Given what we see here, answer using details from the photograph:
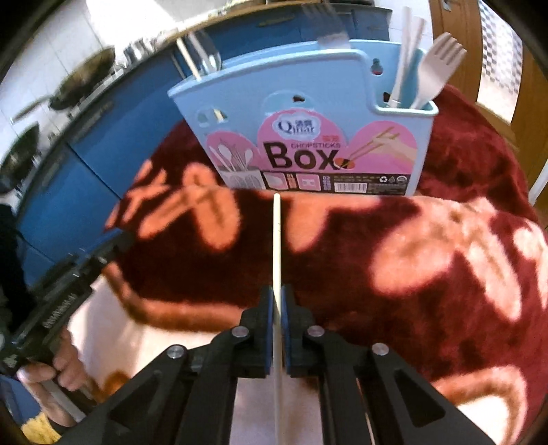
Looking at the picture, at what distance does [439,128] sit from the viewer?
0.16 m

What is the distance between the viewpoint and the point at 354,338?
0.10 meters

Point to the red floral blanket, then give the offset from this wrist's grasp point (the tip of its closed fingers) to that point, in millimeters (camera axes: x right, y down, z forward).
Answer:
[428,274], offset (98, -13, -22)

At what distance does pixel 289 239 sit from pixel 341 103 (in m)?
0.10

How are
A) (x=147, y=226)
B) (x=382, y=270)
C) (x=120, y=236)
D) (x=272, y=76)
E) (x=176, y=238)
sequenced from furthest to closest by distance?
(x=147, y=226)
(x=176, y=238)
(x=120, y=236)
(x=382, y=270)
(x=272, y=76)

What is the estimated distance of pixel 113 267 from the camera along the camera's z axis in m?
0.20

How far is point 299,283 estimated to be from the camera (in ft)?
0.43

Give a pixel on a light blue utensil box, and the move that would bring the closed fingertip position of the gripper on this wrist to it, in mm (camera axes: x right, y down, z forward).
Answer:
[308, 119], offset (20, -108, -17)

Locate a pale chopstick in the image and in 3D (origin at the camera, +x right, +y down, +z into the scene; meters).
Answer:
(276,246), at (0.001, 0.005, 0.133)

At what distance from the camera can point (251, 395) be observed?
0.336ft

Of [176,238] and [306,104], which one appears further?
[176,238]

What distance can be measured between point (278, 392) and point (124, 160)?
2.198 feet

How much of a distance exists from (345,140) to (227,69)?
86 millimetres

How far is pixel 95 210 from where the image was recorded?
48.7cm

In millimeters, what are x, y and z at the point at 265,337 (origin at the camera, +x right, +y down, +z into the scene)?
(-4, 38, 75)

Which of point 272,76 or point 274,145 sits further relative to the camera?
point 274,145

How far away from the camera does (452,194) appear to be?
0.473 ft

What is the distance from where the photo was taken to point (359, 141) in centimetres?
11.5

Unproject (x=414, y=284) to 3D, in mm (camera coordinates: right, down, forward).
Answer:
(87, 29, 108)

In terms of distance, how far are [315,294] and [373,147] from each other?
0.334ft
